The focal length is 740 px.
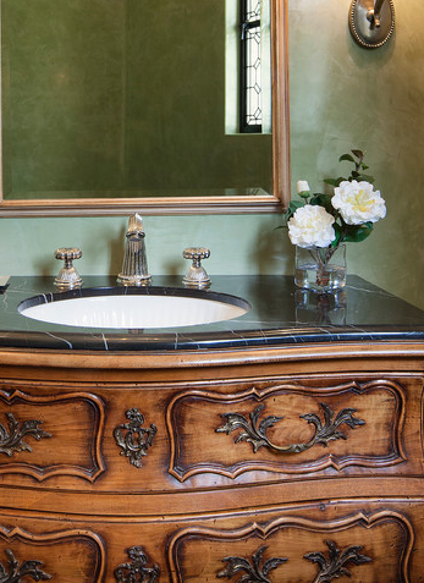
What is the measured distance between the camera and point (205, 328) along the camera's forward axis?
1325 mm

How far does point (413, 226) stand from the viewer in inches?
82.0

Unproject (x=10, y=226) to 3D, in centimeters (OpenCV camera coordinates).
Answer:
(-54, -17, 192)

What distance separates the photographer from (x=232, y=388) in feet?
4.30

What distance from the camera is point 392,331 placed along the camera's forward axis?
137cm

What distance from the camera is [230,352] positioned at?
4.19 ft

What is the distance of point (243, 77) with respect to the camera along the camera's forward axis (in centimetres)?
197

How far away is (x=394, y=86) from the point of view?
2044 millimetres

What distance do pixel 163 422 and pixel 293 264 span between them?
2.86 feet

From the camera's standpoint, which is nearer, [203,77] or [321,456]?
[321,456]

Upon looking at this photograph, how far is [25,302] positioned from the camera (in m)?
1.62

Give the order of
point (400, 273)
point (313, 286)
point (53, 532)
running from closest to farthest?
point (53, 532)
point (313, 286)
point (400, 273)

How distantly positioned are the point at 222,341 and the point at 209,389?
9 centimetres

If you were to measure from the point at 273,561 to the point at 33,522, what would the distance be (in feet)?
1.41

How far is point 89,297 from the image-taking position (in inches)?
69.7

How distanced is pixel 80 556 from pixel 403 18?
1592mm

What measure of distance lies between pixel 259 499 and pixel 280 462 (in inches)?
3.0

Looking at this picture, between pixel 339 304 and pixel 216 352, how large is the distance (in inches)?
16.0

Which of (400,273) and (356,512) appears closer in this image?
(356,512)

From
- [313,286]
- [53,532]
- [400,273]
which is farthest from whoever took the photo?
[400,273]

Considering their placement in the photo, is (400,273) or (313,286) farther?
(400,273)

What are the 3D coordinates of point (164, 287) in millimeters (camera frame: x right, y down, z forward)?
(-119, -8, 1811)

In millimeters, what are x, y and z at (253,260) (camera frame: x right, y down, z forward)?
(108, -81, 2025)
